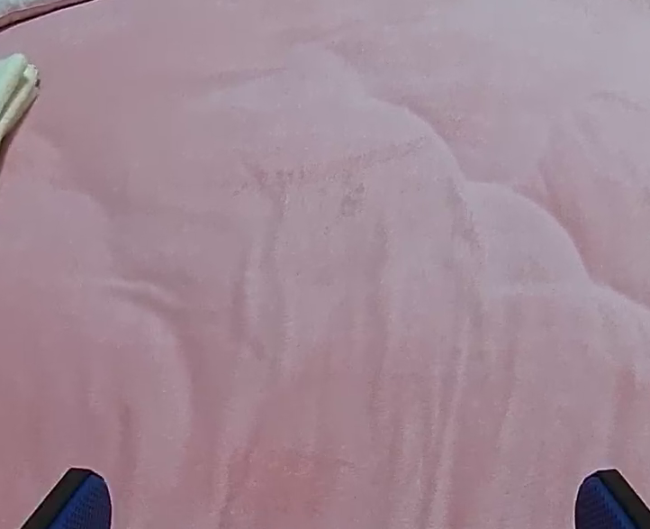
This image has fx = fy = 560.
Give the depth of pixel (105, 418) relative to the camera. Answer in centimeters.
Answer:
About 41.5cm
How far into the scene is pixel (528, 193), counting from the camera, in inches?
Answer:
About 20.1in
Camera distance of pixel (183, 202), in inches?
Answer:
About 20.9in
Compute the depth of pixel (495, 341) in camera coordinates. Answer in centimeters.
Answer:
About 42.9cm
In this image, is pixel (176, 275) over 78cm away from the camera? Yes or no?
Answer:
No
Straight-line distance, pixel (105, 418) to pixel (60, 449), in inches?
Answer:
About 1.9in
